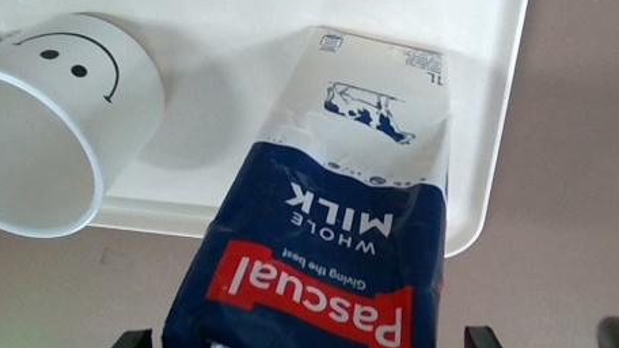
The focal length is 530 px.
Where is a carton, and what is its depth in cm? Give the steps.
Position in the image: (326, 279)
Edges: (201, 243), (443, 265)
Size in pixels = √((443 − 201)² + (265 − 243)²) = 243 px
Real size ≈ 7.2 cm
Depth = focal length × real size / size in pixels = 530 × 7.2 / 243 = 15.7 cm
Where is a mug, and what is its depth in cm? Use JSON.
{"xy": [35, 136], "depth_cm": 28.9}
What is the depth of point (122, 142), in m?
0.264
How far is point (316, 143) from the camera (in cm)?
18.9
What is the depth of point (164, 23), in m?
0.288
